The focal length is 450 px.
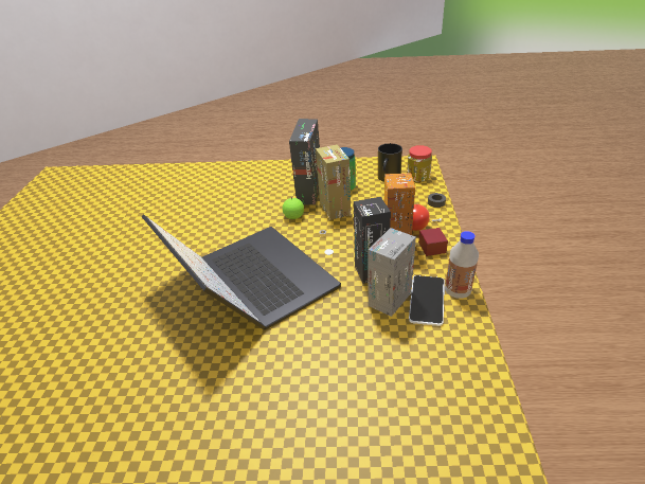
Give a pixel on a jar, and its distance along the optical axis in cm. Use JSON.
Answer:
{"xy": [419, 163], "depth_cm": 141.2}

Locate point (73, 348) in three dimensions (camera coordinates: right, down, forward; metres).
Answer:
(-0.536, 0.232, 0.982)

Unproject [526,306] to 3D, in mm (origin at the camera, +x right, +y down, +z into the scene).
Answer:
(955, 300, 2018)

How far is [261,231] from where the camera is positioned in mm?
1270

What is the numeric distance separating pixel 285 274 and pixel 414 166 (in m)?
0.591

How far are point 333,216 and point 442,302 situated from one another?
0.445 metres

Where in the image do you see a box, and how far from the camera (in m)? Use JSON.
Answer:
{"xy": [305, 160], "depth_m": 1.299}

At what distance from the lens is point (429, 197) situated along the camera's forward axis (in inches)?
52.94

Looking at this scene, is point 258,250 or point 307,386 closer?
point 307,386

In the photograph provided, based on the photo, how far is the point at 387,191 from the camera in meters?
1.079

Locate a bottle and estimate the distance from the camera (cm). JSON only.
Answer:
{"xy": [462, 267], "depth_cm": 96.7}

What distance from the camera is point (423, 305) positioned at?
1.000 metres

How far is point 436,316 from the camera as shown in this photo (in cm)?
97.1

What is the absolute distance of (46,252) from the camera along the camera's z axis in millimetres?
1275

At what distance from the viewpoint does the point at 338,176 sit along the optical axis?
4.067 feet

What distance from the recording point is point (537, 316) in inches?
77.40

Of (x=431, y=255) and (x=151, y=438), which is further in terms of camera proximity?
(x=431, y=255)

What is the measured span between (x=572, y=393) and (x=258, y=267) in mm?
1335

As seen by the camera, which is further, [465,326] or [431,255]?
[431,255]

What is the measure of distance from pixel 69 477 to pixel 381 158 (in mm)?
1131
